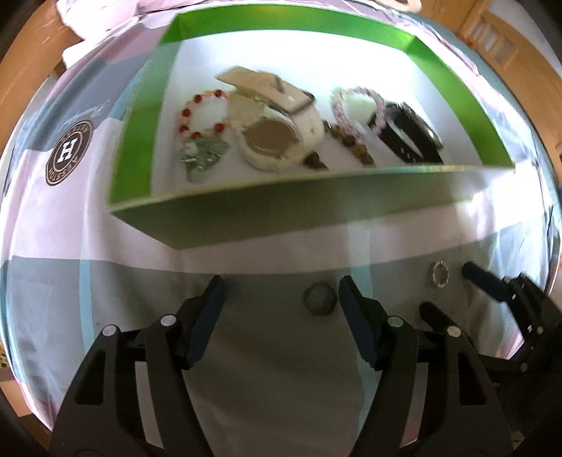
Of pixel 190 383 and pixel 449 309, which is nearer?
pixel 190 383

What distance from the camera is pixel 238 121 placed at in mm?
135

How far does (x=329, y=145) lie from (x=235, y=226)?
10.4 centimetres

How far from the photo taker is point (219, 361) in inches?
4.17

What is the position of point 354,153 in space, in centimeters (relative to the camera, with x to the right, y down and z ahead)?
(5.8, -5.4, 15.5)

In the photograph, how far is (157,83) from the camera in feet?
0.322

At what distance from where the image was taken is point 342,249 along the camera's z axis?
0.441 feet

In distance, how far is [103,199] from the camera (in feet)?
0.410

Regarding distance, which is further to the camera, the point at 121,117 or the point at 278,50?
the point at 278,50

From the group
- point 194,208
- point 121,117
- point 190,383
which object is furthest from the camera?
point 121,117

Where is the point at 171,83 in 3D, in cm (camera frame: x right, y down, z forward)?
(-8.4, -10.8, 12.6)

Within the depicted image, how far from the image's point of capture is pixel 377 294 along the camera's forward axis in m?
0.128

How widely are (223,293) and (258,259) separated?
1.13 inches

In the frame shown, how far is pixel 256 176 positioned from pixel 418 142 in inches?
5.88

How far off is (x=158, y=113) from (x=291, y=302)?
14.1cm

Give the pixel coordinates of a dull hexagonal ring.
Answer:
(319, 300)

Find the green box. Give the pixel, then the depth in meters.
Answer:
(246, 207), 0.079 meters

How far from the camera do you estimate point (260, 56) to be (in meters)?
0.183

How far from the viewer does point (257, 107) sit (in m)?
0.138
